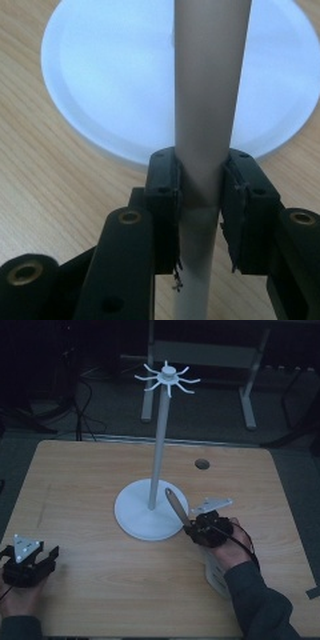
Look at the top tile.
(1) Give the depth of the handle at column 212, row 100 relative to the camera. Give it in centimetres.
Solution: Approximately 7.4 centimetres
(2) Which is farther away in this picture, the spot at pixel column 172, row 106 or the spot at pixel column 1, row 41?
Solution: The spot at pixel column 1, row 41
(3) How far away from the viewer does the spot at pixel column 106, row 180 sit? Give it in centimetres.
Solution: Approximately 18.3 centimetres
(4) Any idea how far the handle at column 212, row 100 is from the spot at pixel column 153, row 128? Give it in centimetres.
Solution: Approximately 11.5 centimetres
(5) Depth reading at the spot at pixel column 153, row 128? Give it in centimetres.
Solution: Approximately 18.8 centimetres
